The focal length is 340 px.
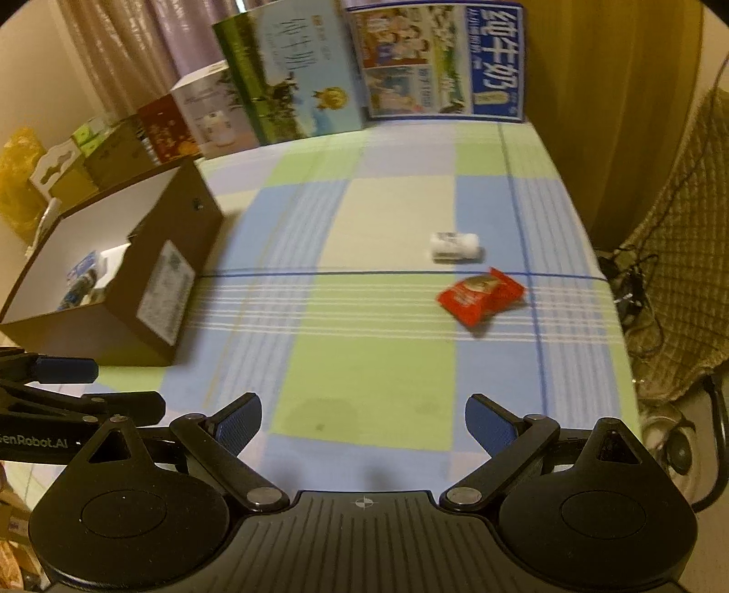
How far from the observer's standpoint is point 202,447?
7.3 cm

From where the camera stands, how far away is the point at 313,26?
373 millimetres

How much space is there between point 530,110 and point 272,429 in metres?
0.709

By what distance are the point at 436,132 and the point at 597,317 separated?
0.389 metres

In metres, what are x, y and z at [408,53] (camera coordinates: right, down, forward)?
(0.073, -0.423, 0.427)

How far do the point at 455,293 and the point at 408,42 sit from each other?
0.430 metres

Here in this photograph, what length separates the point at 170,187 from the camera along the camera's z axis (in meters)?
0.329

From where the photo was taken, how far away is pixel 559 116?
531 millimetres

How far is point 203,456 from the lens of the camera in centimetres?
6.9

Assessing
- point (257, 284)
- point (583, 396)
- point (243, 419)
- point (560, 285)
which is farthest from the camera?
point (257, 284)

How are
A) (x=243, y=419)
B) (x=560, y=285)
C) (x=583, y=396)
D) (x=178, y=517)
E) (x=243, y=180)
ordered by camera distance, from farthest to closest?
(x=243, y=180) > (x=560, y=285) > (x=583, y=396) > (x=243, y=419) > (x=178, y=517)

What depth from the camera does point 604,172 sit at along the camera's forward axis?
60.6cm

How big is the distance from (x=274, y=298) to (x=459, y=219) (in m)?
0.224

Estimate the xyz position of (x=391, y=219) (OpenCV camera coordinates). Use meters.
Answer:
(0.033, -0.114, 0.389)

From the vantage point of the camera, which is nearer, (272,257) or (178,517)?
(178,517)

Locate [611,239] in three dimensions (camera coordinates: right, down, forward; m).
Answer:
(0.700, -0.218, 0.759)

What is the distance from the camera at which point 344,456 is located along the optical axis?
24.9 centimetres

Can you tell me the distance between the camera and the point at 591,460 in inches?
2.38

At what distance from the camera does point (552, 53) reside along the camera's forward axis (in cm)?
42.1

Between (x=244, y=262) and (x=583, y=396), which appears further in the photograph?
(x=244, y=262)

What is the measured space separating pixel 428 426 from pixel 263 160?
516 mm

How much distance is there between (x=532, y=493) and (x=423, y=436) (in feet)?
0.661

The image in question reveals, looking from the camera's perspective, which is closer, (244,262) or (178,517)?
(178,517)
